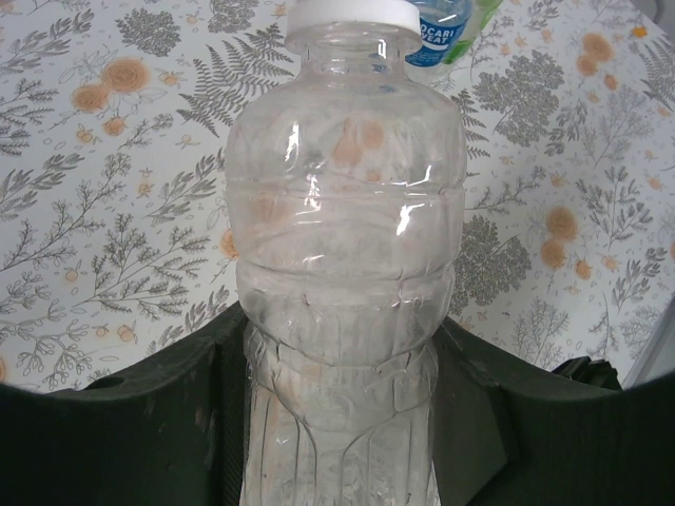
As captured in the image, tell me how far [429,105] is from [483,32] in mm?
513

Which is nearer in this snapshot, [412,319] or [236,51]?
[412,319]

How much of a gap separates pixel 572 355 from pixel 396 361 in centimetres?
39.1

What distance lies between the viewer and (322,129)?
0.094 meters

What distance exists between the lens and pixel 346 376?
0.342ft

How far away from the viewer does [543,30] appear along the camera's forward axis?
0.541 m

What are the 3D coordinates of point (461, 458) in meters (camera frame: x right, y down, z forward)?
(0.026, 0.041, 0.083)

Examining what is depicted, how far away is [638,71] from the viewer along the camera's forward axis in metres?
0.556

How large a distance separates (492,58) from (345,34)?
0.493 m

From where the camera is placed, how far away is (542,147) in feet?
1.591

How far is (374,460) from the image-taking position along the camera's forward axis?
0.110 meters

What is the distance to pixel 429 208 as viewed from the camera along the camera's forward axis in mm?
100

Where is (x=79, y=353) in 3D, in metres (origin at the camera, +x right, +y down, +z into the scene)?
(-0.204, 0.080, 0.330)

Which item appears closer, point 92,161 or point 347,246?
point 347,246

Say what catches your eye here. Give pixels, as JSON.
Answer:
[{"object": "white cap", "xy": [351, 13]}, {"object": "clear bottle", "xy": [343, 211]}]

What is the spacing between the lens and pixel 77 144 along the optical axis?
1.233 ft

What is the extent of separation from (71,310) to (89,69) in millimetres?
236

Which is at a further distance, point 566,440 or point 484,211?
point 484,211
